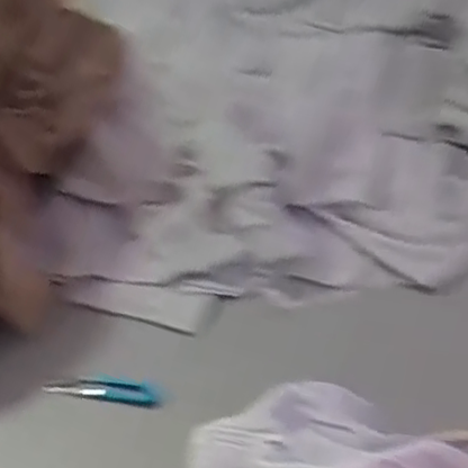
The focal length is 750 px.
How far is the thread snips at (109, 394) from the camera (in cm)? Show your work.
Edges: (44, 385), (162, 400)
Real size ≈ 10.7 cm
Apparent size = sqrt((162 - 44)^2 + (400 - 385)^2) = 119 px
Depth = focal length * real size / apparent size = 750 * 10.7 / 119 = 67.4 cm
